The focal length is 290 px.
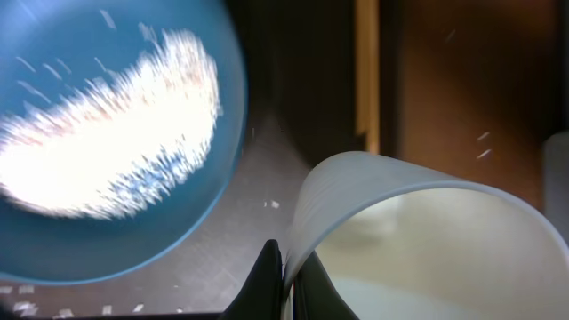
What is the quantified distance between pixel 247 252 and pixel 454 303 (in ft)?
0.435

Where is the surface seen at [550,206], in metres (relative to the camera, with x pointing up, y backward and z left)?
(-0.035, -0.211, -0.199)

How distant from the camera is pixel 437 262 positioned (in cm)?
12.3

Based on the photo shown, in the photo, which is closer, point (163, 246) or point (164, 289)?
point (163, 246)

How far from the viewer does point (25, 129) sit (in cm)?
19.3

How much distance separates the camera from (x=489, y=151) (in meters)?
0.213

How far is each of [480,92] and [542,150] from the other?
0.064 m

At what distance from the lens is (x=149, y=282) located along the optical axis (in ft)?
0.675

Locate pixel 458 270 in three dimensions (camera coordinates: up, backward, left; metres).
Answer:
(-0.045, -0.115, -0.071)

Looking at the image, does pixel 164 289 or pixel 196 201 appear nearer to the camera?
pixel 196 201

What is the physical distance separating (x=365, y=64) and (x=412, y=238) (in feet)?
0.411

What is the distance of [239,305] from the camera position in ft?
0.203

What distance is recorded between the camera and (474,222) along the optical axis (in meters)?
0.112

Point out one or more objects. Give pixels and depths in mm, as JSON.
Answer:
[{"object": "white cup", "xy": [418, 221], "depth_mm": 137}]

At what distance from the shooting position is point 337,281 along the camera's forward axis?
14.1 cm

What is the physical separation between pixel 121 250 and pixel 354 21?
0.705 feet

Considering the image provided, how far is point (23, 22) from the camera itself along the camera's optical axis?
18.8 cm
